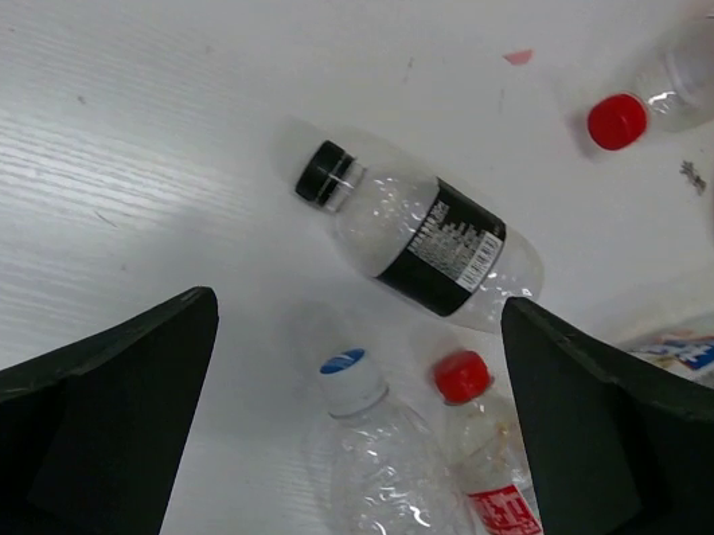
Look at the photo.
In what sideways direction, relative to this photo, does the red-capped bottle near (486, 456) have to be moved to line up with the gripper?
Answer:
left
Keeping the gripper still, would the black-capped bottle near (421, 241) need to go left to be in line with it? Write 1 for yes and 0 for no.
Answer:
1
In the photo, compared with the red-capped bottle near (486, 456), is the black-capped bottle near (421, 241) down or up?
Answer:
up
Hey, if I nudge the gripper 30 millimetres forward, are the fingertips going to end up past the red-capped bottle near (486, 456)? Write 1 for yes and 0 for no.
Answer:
1
